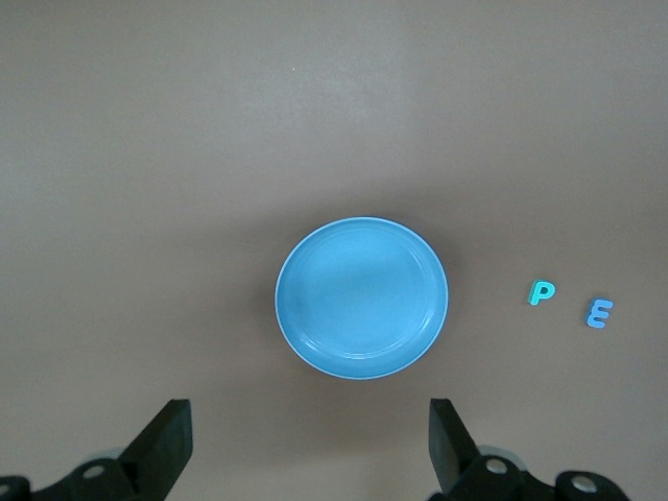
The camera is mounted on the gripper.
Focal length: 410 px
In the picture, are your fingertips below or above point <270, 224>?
The fingertips appear below point <270, 224> in the picture.
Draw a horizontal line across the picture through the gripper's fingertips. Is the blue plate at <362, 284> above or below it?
In the picture, the blue plate at <362, 284> is above the gripper's fingertips.
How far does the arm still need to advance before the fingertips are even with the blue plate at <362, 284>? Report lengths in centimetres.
Approximately 31.7 centimetres.
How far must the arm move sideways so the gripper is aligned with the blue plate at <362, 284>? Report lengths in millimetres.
From here, 40 millimetres right.
